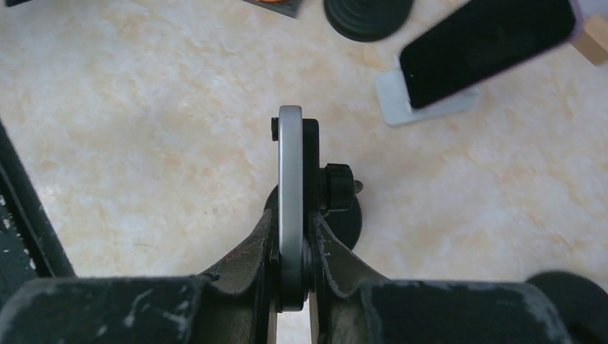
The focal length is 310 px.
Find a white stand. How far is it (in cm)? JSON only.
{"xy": [399, 115], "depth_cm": 36.9}
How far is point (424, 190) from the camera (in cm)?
36.8
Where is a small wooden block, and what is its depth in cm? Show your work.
Location: (589, 43)
Edges: (590, 18), (590, 61)
Size in the image = 61 − 18 = 43 px
Real size ≈ 4.7 cm
Depth = focal length × real size ÷ size in the image = 310 × 4.7 ÷ 43 = 33.9 cm
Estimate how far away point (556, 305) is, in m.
0.333
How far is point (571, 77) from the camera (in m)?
0.368
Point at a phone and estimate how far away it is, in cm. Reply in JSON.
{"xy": [497, 32], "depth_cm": 24.7}
